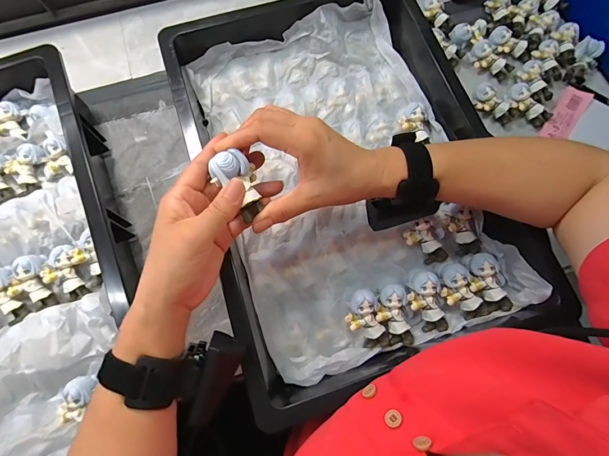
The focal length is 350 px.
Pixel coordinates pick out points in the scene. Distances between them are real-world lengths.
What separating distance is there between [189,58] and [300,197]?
257 millimetres

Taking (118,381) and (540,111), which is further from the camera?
(540,111)

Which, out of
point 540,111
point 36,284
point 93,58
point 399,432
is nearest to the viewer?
point 399,432

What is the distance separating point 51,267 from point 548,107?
58.9 cm

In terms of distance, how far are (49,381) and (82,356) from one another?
37 millimetres

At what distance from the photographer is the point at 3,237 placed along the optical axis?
0.354m

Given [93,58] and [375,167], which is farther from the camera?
[93,58]

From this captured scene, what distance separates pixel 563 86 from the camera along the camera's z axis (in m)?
0.418

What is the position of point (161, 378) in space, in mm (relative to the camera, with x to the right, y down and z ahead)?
(-100, 106, 246)

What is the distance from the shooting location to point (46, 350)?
0.323 meters

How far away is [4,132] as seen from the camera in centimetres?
39.2

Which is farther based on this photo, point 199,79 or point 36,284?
point 199,79

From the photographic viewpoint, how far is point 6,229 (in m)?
0.354

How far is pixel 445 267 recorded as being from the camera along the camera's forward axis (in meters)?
0.362

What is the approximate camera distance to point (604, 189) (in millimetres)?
266

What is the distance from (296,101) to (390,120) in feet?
0.389

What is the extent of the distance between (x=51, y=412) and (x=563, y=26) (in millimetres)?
710

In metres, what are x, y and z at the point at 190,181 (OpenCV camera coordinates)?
(-0.087, -0.036, 0.264)

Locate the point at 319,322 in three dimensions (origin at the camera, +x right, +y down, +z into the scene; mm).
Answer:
(15, 99, 366)

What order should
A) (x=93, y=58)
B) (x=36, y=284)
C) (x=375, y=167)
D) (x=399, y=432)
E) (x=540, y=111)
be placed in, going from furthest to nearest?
(x=93, y=58) → (x=540, y=111) → (x=36, y=284) → (x=375, y=167) → (x=399, y=432)

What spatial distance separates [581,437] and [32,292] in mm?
441

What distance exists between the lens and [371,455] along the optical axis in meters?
0.228

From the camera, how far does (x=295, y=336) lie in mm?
359
